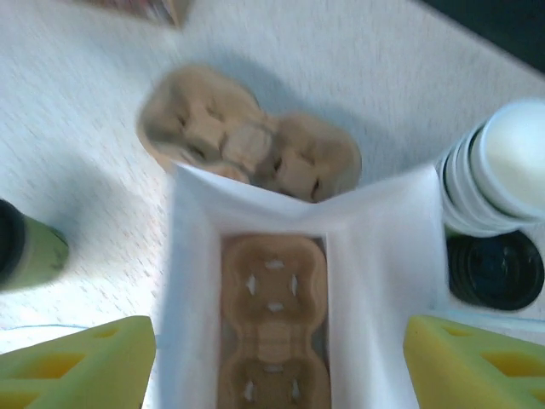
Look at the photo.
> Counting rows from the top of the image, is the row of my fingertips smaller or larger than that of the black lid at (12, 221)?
Larger.
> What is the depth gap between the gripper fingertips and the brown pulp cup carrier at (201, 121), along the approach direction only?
29.3 cm.
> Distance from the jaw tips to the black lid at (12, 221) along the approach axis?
16.8 cm.
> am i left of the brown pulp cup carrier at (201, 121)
No.
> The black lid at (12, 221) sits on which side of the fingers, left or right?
Left.
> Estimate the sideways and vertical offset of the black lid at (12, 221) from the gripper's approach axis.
Left: 21.6 cm and down: 5.7 cm.
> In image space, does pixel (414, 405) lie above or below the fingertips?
Below.
